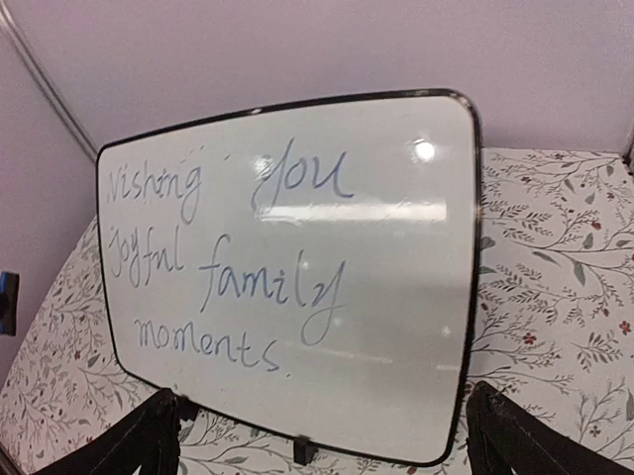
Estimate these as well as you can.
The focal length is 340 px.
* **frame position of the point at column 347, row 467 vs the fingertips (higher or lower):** Lower
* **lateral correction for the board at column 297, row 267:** Left
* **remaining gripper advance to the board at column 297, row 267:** 0.160 meters
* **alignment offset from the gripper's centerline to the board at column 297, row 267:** 0.017 meters to the left; 0.044 meters down
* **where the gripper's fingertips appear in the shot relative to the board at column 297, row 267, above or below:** Below
